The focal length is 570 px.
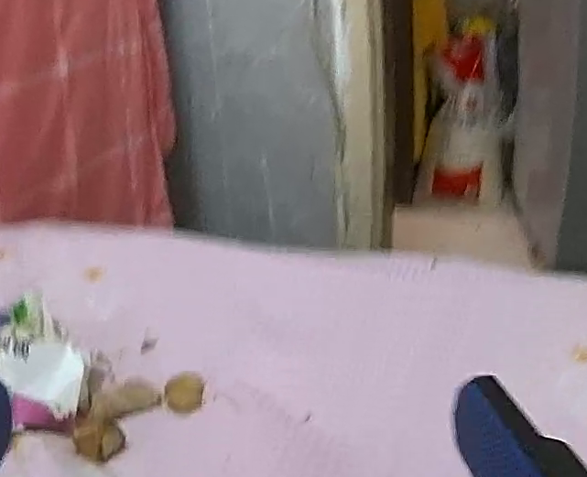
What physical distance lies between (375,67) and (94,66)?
1.140 ft

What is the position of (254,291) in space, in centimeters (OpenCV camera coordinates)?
(-2.1, 2.9, 30.7)

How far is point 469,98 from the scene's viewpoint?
1486 millimetres

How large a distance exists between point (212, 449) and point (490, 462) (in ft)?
0.433

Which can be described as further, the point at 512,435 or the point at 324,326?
the point at 324,326

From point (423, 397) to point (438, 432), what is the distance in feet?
0.068

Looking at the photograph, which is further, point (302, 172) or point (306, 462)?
point (302, 172)

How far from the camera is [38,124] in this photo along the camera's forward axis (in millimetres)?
459

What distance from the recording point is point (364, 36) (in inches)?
25.98

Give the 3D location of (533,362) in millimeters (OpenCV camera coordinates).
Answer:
(107, 55, 230)

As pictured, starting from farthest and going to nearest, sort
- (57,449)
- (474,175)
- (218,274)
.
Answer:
(474,175), (218,274), (57,449)

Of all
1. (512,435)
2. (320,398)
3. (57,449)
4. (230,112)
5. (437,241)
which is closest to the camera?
(512,435)

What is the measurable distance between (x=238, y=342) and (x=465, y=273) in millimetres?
134

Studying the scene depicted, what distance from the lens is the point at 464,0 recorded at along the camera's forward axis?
1.489 metres

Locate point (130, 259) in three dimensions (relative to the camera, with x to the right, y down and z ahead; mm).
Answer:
(-100, 13, 338)

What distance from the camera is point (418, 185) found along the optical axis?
5.400ft

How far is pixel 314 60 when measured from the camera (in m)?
0.677

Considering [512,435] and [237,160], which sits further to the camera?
[237,160]

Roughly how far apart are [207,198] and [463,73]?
98.9cm

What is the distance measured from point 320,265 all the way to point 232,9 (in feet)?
1.527

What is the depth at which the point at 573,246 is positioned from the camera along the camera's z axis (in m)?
1.065

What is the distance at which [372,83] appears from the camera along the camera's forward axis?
0.688m

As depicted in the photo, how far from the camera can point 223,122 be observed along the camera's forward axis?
2.424 feet
